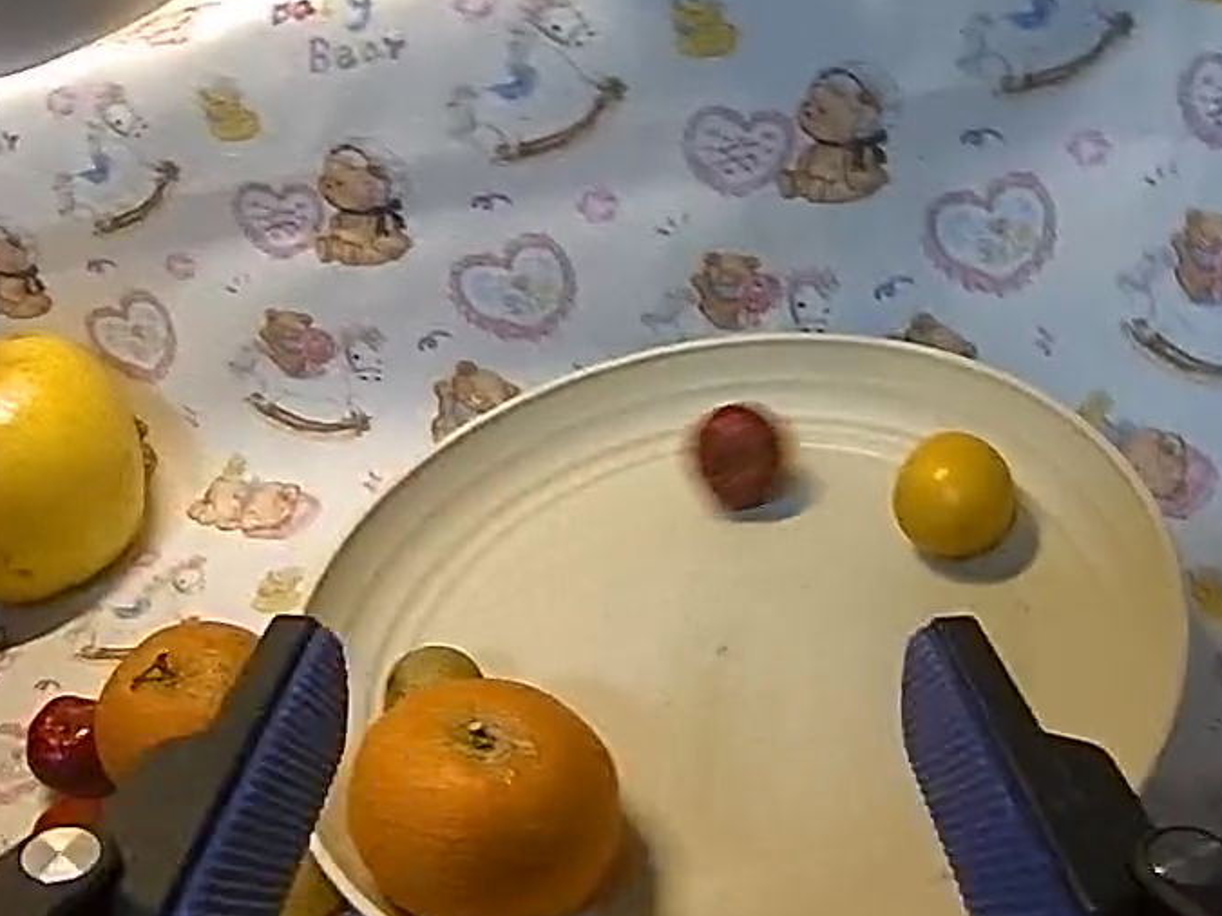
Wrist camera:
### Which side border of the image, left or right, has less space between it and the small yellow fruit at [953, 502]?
right

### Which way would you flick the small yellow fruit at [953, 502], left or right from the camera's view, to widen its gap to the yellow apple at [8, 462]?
right

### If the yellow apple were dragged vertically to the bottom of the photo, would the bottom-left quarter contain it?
yes

